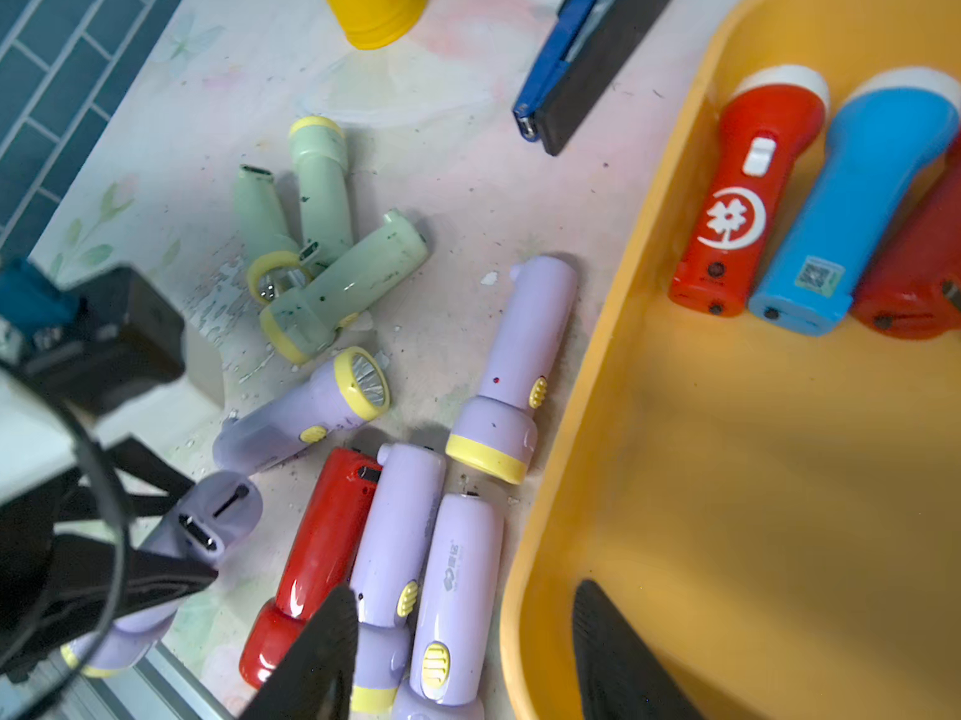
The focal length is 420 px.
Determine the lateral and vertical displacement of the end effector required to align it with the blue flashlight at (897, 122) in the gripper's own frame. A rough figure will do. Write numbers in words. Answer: right eight inches, then up four inches
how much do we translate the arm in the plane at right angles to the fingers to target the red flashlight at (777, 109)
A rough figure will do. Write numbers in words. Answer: right six inches, then up four inches
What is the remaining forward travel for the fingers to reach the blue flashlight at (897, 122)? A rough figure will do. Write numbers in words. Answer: six inches
